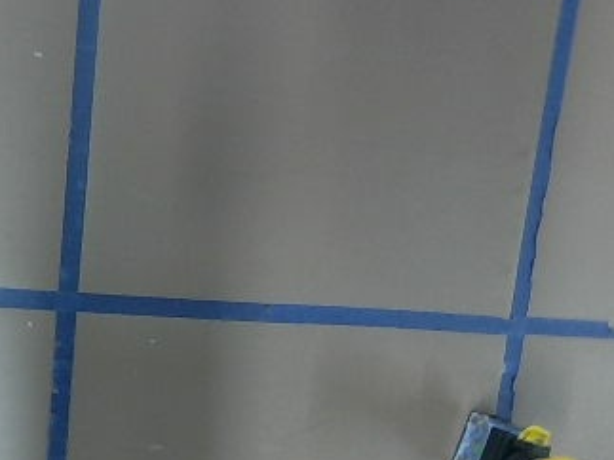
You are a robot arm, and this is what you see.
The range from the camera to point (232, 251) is forty-four centimetres.
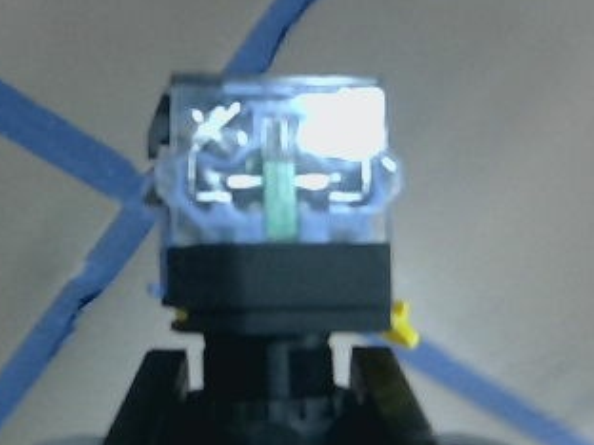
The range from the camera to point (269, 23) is twenty centimetres.
